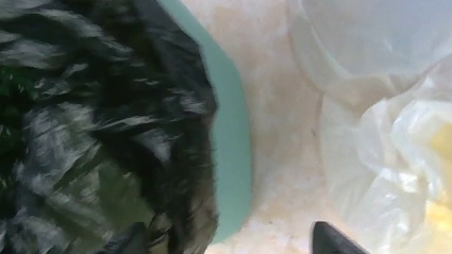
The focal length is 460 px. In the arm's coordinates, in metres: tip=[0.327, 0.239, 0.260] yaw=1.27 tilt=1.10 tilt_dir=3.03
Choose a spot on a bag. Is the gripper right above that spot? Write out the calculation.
Bag: at (4, 32)
Spot straight below the gripper: (337, 247)
Error right in the picture ~ -0.048 m
Error up in the picture ~ 0.053 m
Picture right, in the arm's axes = (cos(yaw), sin(yaw)) = (cos(1.27), sin(1.27)) = (0.296, 0.955)
Picture up, in the arm's axes = (-sin(yaw), cos(yaw)) = (-0.955, 0.296)
Move = error right * picture right + error up * picture up = -0.048 * (0.296, 0.955) + 0.053 * (-0.955, 0.296) = (-0.065, -0.030) m
Target = tip + move = (0.327, 0.239) + (-0.065, -0.030) = (0.262, 0.209) m
Distance to move = sqrt((-0.065)**2 + (-0.030)**2) = 0.072 m
Lined up (within 0.02 m)? 0.072 >= 0.02, so no
